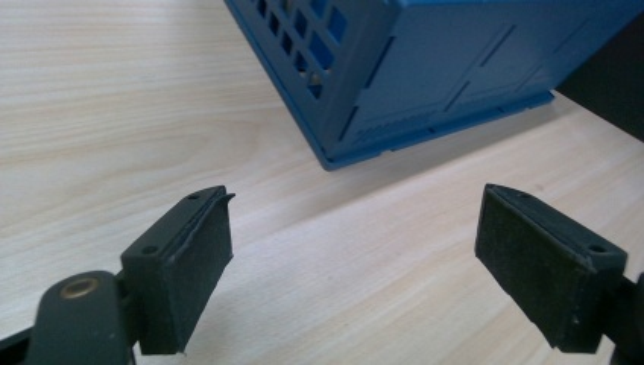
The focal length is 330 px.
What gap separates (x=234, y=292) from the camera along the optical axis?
0.137 metres

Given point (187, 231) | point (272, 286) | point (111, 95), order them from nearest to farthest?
1. point (187, 231)
2. point (272, 286)
3. point (111, 95)

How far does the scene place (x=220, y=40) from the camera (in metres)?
0.217

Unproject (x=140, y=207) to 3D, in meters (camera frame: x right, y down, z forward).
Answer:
(-0.080, 0.011, 0.145)

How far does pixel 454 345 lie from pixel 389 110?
117 millimetres

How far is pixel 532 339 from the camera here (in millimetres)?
165

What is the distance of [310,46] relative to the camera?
166 mm

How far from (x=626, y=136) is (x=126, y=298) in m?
0.417

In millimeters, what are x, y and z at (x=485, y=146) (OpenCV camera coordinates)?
(119, -26, 239)

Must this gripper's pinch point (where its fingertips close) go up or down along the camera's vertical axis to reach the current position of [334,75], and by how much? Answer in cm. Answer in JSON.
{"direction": "up", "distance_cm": 5.8}

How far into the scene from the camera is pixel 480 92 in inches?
8.39

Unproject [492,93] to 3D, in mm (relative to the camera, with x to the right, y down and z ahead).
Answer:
(118, -62, 227)

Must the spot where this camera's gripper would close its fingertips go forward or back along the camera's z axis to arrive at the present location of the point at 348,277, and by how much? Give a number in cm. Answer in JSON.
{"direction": "forward", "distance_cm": 4.1}

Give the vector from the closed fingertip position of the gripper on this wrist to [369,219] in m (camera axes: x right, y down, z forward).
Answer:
(0.016, 0.012, 0.062)

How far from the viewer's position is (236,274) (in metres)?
0.141

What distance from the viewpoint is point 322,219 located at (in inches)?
6.61

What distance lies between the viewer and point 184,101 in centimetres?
18.2

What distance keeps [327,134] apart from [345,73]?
0.036 m

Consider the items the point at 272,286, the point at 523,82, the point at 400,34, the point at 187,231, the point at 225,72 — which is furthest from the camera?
the point at 523,82

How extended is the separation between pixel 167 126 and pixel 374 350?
147 millimetres

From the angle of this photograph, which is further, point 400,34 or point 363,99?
point 363,99

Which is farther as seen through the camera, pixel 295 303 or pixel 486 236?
pixel 295 303

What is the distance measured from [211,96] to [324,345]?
144 millimetres

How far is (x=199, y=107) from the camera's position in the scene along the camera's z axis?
18.3 cm

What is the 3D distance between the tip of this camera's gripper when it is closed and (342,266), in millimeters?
54

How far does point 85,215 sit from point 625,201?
35.3 centimetres

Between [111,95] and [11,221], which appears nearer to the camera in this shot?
[11,221]
